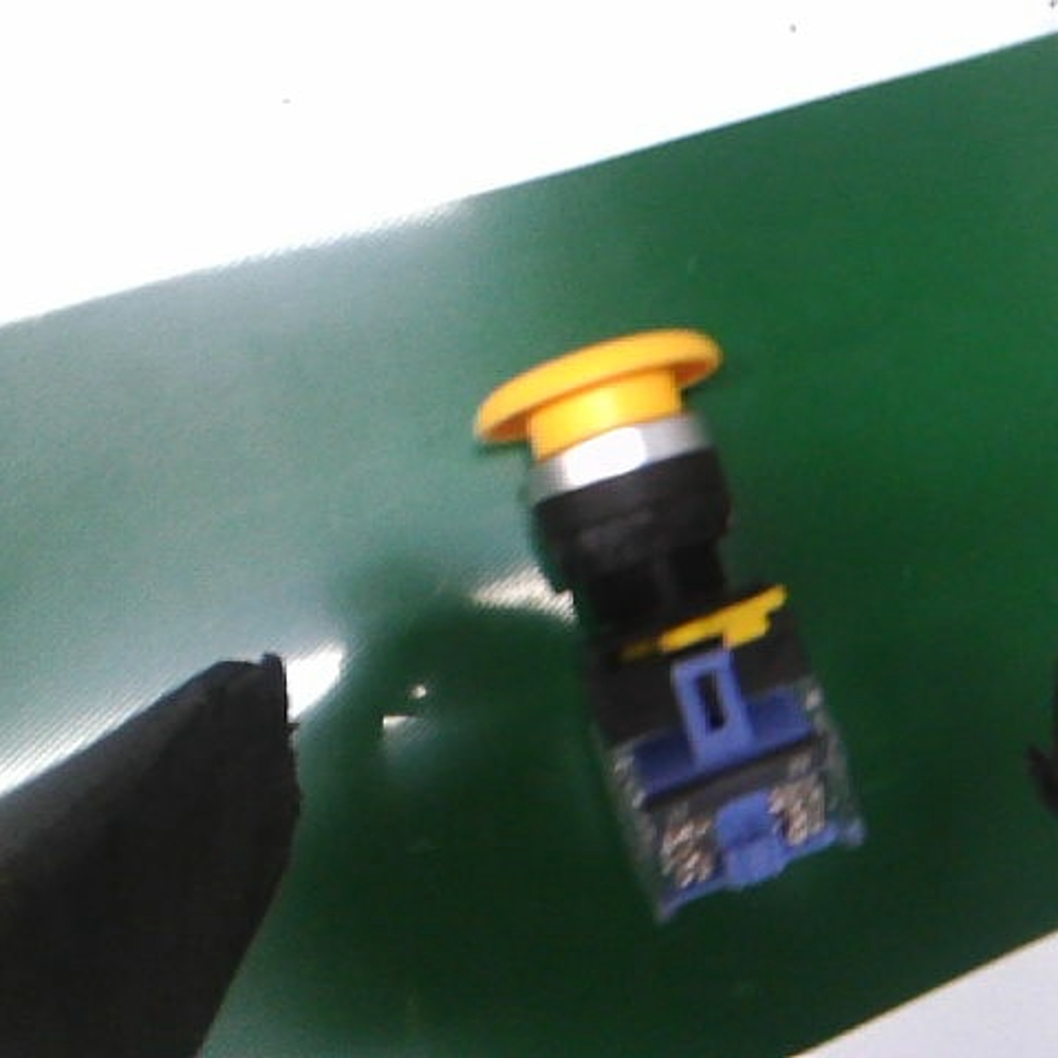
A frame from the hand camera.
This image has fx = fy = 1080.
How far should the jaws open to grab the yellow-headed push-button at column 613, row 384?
To grasp the yellow-headed push-button at column 613, row 384, the gripper must open about 12 mm.
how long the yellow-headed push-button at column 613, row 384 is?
In the real world, the longest dimension of the yellow-headed push-button at column 613, row 384 is about 40 mm.
